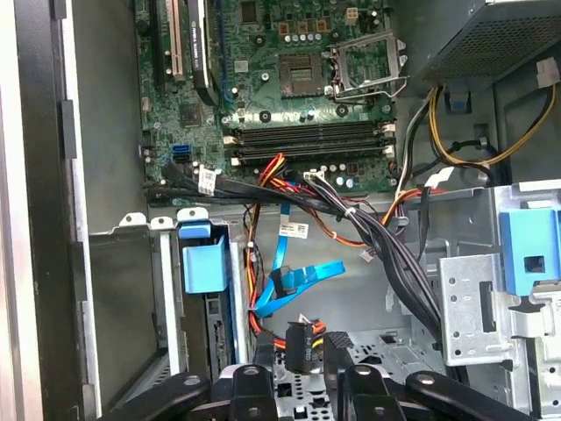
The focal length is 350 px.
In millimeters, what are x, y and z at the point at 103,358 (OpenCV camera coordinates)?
(-117, 97, 231)

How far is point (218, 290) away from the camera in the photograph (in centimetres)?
19.6

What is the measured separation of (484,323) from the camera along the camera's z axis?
19.2 cm

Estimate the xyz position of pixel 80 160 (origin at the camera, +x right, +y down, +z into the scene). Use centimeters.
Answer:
(-10.6, -2.9, 18.5)

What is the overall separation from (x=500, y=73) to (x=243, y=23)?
242mm

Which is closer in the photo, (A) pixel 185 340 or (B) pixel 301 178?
(A) pixel 185 340

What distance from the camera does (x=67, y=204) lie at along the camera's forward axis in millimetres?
182

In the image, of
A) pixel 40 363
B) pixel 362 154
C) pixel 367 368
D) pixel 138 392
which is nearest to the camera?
pixel 367 368

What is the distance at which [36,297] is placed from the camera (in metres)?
0.178

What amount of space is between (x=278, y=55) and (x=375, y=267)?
0.758 ft

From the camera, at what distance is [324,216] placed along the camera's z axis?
0.350 meters

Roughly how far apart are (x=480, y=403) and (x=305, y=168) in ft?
0.852

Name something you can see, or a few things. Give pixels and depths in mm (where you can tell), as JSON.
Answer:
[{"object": "dark plug", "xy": [299, 339], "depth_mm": 173}, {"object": "cage", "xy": [164, 290]}]

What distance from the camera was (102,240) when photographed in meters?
0.251

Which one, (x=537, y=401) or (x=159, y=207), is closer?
(x=537, y=401)

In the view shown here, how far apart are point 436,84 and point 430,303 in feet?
0.678

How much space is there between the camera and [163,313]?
0.346 metres

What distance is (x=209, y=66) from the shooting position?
26.9cm
